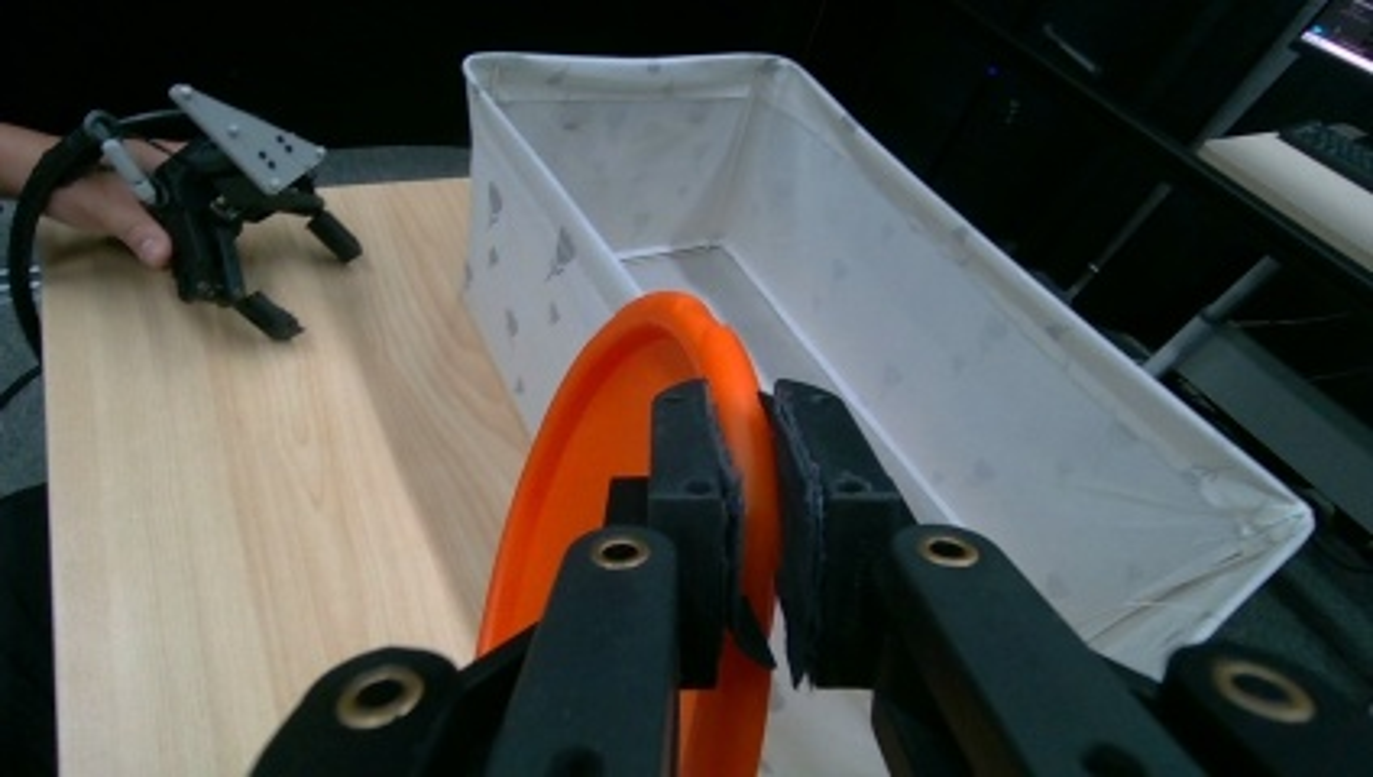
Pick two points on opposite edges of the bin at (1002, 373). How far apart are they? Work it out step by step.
True size ≈ 50.1 cm
Edges: (471, 172), (1300, 499)
Size in pixels = √((1300 - 471)² + (499 - 172)²) = 891 px
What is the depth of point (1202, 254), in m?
1.720
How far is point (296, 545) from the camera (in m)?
0.403
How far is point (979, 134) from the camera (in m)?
1.576
